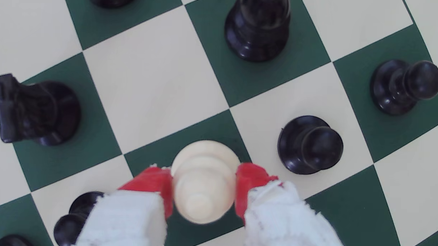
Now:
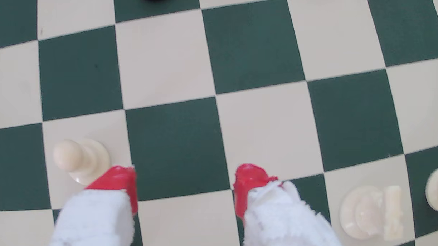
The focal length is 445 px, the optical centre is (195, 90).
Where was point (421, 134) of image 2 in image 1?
out of view
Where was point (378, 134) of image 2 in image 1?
out of view
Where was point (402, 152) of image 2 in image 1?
out of view
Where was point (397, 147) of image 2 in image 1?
out of view
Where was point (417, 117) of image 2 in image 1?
out of view
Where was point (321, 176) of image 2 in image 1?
out of view
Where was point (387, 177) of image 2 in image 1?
out of view
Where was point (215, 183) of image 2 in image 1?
out of view
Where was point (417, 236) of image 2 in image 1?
out of view
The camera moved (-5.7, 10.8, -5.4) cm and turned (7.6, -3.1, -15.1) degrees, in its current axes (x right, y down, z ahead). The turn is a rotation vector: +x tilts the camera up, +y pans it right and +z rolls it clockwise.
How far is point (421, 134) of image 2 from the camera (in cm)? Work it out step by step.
In image 1: out of view, so can't triangulate
Depth ≈ 16.5 cm
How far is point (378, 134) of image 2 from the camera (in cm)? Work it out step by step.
In image 1: out of view, so can't triangulate
Depth ≈ 16.7 cm
